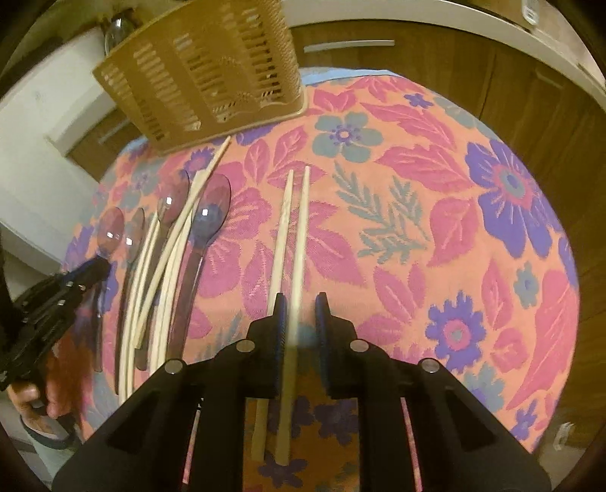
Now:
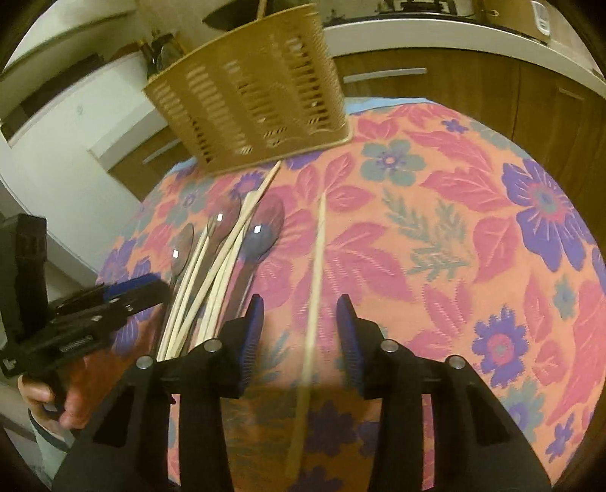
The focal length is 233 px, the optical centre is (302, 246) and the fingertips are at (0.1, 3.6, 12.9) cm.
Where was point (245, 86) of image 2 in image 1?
[195, 60]
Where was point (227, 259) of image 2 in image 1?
[178, 243]
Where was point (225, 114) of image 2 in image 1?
[174, 91]
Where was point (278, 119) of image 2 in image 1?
[228, 93]
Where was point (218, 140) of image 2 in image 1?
[168, 118]
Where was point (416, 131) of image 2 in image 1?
[375, 104]
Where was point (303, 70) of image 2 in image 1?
[257, 41]
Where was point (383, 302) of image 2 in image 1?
[331, 286]
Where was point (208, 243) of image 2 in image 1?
[159, 228]
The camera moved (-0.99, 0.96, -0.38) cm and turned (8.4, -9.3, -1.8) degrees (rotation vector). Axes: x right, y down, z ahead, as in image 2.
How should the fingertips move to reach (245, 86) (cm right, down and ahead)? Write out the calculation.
Match in image 1: (195, 60)
Lens distortion: too large to triangulate
Depth by eye: about 16.5 cm
Right of the camera: about -5.0 cm
Down from the camera: about -14.1 cm
Offset = (right, down, depth) - fingertips = (-5.0, -14.1, 16.5) - (0.1, 3.6, 12.9) = (-5.1, -17.7, 3.6) cm
Would closing now pinch that exact spot? no
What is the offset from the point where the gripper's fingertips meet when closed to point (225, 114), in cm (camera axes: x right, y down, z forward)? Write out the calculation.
Match in image 1: (174, 91)
Lens distortion: too large to triangulate
Depth by eye: about 19.1 cm
Right of the camera: about -7.4 cm
Down from the camera: about -12.8 cm
Offset = (right, down, depth) - fingertips = (-7.4, -12.8, 19.1) - (0.1, 3.6, 12.9) = (-7.5, -16.4, 6.2) cm
Would closing now pinch that exact spot? no
